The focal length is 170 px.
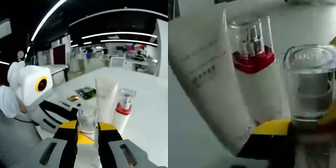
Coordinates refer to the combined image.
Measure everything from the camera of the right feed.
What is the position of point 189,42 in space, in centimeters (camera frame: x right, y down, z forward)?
(-4.6, -2.5, 11.4)

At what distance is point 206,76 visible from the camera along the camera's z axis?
0.129 metres

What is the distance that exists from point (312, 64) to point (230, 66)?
0.088 metres

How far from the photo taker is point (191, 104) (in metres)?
0.329

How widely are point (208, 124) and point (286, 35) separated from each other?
0.429m

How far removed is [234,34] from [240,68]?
1.27 inches

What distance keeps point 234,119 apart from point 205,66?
5.8 cm

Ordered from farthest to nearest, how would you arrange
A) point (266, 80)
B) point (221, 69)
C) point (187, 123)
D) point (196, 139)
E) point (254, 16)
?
point (254, 16), point (187, 123), point (196, 139), point (266, 80), point (221, 69)

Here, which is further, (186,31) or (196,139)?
(196,139)

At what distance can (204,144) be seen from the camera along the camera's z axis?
0.249 m

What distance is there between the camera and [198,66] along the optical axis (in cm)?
12.3

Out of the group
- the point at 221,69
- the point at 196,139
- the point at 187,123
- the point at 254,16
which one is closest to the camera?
the point at 221,69

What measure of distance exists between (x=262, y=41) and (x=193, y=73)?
0.250ft

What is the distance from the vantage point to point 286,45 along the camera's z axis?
0.452 meters

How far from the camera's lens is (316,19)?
0.590 metres

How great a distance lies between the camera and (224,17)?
0.127m

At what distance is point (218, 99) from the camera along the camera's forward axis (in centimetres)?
14.2

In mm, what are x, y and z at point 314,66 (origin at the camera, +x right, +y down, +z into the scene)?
(27, -7, 68)

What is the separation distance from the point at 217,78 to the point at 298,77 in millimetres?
81

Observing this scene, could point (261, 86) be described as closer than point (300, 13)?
Yes

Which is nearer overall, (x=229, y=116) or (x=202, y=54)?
(x=202, y=54)

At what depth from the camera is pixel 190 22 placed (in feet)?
0.359

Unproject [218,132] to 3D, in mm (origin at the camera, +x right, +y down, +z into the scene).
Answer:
(-35, 48, 161)
